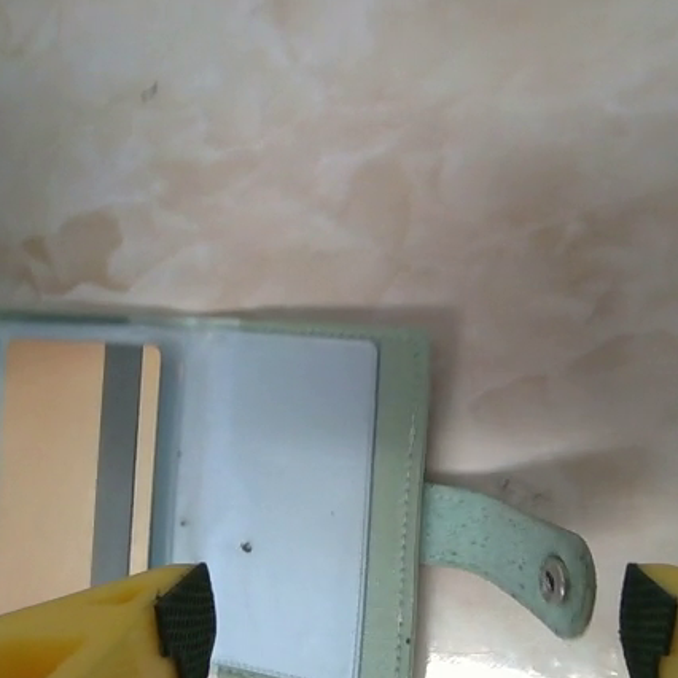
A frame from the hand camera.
- Sweeping your gaze from the left side of the picture, which of the metal snap or the orange card located at (50,449) would you notice earlier?
= the orange card
- With scissors working down from the picture's top, which of the orange card located at (50,449) or the metal snap do they reach first?
= the orange card
- Reading the image line by line, starting at the top like a page of text, which of the metal snap or the orange card located at (50,449) comes earlier?
= the orange card
- Would shifting the metal snap a little to the right in the picture bring it closer to the orange card located at (50,449) there?
= no
